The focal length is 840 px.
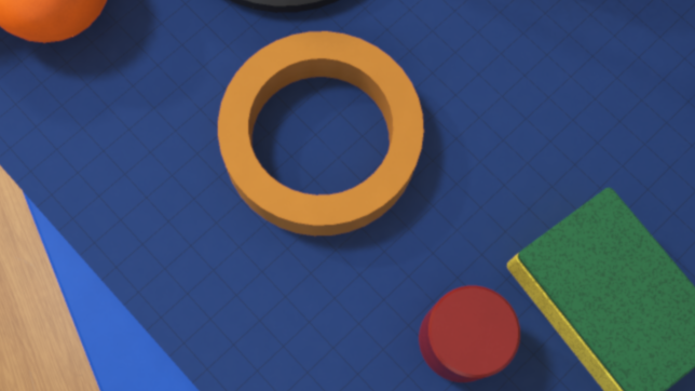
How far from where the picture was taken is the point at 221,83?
0.47 m

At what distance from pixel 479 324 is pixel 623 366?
7.3cm

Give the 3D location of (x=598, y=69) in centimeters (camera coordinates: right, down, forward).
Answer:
(14.1, -7.1, 47.9)

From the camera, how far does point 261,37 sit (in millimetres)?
478

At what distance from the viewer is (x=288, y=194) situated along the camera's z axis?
1.407 ft

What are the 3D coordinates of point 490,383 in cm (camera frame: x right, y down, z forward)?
(7.3, 9.6, 43.0)

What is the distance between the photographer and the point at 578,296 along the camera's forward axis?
41.2cm

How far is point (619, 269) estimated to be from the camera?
416 millimetres

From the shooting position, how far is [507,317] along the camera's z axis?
0.40m

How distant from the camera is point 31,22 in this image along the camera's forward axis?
0.43 meters

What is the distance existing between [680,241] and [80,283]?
0.32 meters

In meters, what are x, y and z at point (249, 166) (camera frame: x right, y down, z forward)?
(-0.051, -0.015, 0.432)

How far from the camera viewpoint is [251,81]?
445 mm

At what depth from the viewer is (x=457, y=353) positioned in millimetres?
392
